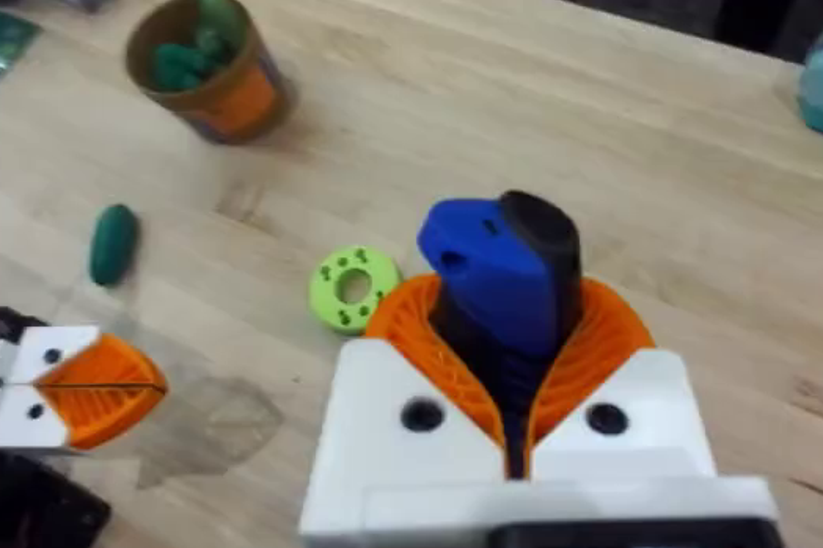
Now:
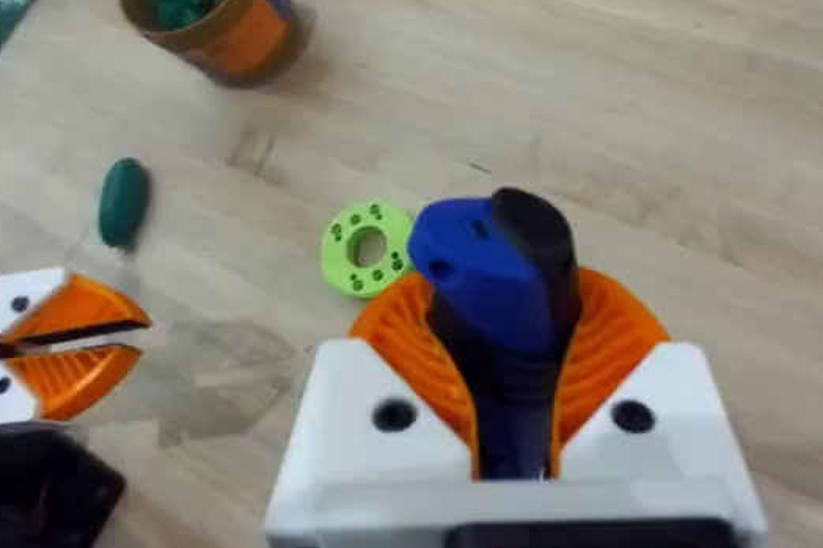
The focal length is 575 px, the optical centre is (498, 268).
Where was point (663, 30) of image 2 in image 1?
[605, 117]
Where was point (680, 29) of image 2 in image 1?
[619, 117]
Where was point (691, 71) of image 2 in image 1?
[628, 150]
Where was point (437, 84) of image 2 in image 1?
[414, 149]
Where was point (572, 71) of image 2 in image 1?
[531, 145]
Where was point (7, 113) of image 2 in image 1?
out of view
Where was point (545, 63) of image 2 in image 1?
[509, 137]
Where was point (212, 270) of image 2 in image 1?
[189, 307]
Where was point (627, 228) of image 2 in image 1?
hidden
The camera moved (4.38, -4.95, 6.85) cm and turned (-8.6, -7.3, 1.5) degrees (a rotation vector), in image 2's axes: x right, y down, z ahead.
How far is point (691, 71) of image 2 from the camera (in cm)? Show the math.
Match in image 1: (628, 150)
Lens distortion: small
With the camera's turn undone = (628, 150) rotated by (8.6, 7.3, -1.5) degrees = (711, 45)
Disparity in y = 45 - 71 = -26 px
Pixels from centre = 45 - 268 = -223 px
Depth = (focal length × move down - pixels from centre × move ahead) / disparity = (575 × (-4.95) - (-223) × 6.85) / (-26) = (-2846.25 - (-1527.55)) / (-26) = -1318.7 / (-26) = 50.7 cm
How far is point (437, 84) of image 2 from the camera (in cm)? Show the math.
Match in image 1: (414, 149)
Lens distortion: small
With the camera's turn undone = (414, 149) rotated by (8.6, 7.3, -1.5) degrees = (482, 59)
Disparity in x = 482 - 437 = 45 px
Pixels from centre = 482 - 498 = -16 px
Depth = (focal length × move right - pixels from centre × move ahead) / disparity = (575 × 4.38 - (-16) × 6.85) / 45 = (2518.5 - (-109.6)) / 45 = 2628.1 / 45 = 58.4 cm
